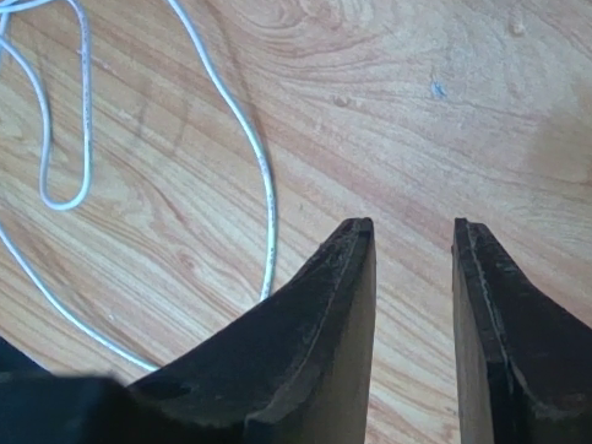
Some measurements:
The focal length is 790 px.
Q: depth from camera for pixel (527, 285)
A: About 105 millimetres
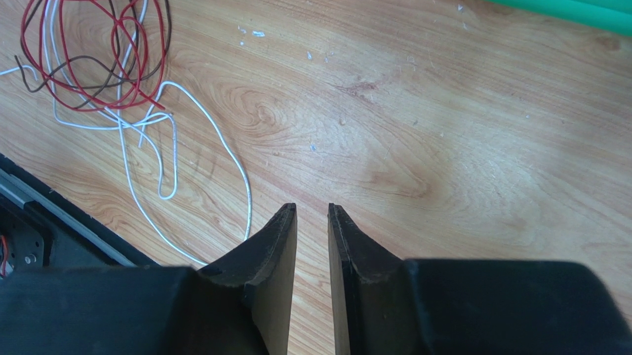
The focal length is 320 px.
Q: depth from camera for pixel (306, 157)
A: About 204 millimetres
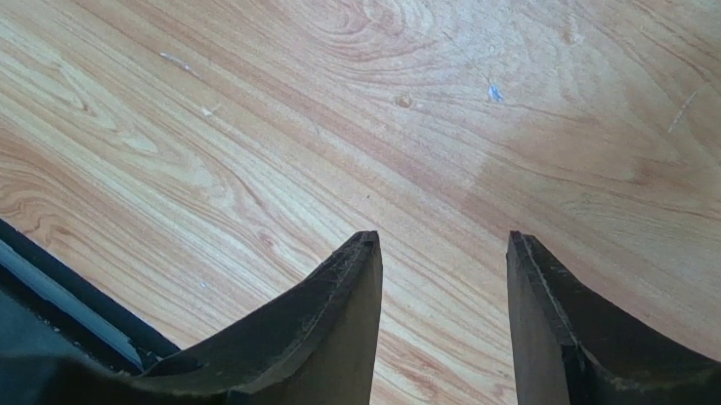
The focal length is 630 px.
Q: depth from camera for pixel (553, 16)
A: About 147 millimetres
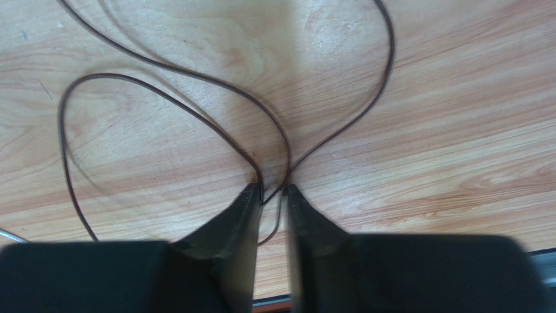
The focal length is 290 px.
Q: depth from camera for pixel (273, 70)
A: About 116 millimetres
